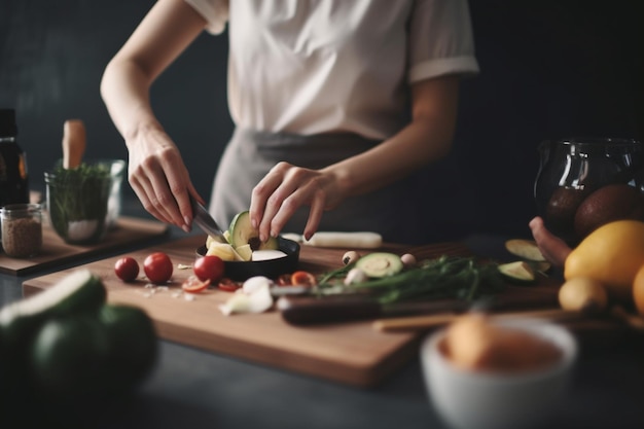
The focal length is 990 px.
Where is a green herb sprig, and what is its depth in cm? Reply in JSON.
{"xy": [427, 280], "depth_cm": 121.2}
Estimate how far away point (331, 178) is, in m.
1.46
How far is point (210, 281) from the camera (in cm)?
130.7
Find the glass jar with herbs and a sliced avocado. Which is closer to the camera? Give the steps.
Glass jar with herbs: pixel (78, 202), depth: about 154.9 cm
Sliced avocado: pixel (380, 264), depth: about 130.8 cm
Compare the depths: 130.8 < 154.9
Closer to the camera: sliced avocado
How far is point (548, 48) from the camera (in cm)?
182.3
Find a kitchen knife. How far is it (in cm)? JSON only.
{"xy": [378, 310], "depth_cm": 115.1}
